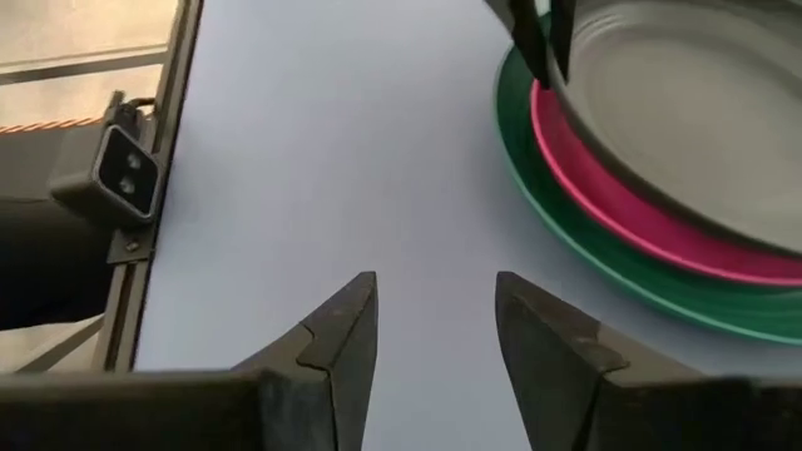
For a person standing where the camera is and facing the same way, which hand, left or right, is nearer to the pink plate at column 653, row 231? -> Right.
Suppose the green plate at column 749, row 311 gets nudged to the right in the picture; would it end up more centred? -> No.
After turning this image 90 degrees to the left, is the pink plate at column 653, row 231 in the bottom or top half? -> Top.
